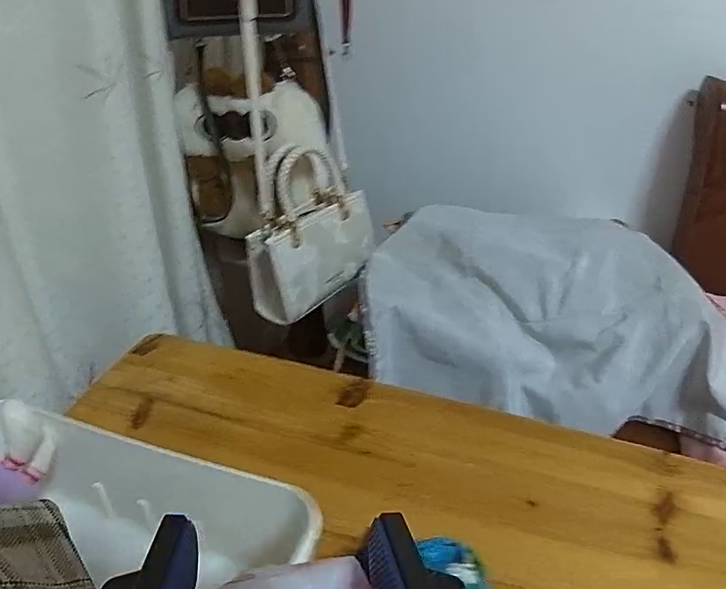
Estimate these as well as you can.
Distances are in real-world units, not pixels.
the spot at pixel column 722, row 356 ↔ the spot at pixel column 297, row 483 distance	54.4 cm
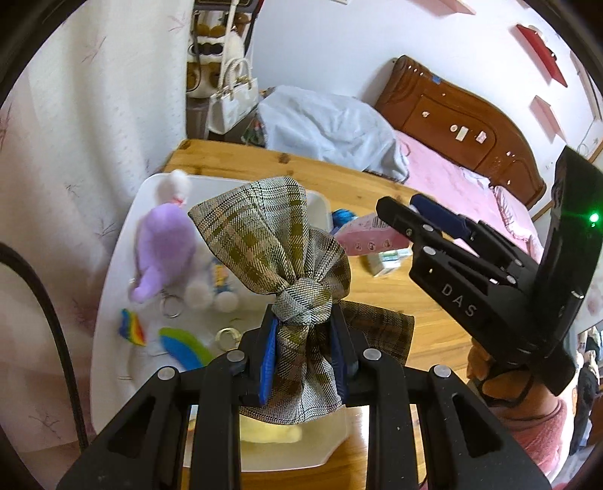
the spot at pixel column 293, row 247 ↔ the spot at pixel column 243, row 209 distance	3.2 cm
